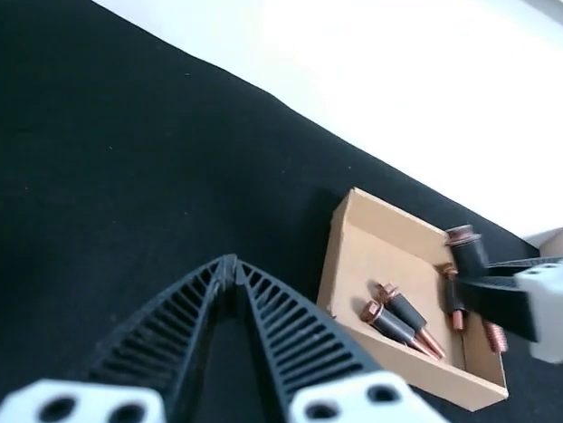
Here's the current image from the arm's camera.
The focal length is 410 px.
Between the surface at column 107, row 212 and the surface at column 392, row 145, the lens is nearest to the surface at column 107, row 212.
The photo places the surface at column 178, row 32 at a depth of 19.9 inches.
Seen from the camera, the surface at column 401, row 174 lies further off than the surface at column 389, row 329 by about 7.4 inches.
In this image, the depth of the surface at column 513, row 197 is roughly 20.6 inches.
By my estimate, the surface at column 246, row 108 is 20.2 inches from the camera.
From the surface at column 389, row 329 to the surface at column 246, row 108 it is 12.3 inches.
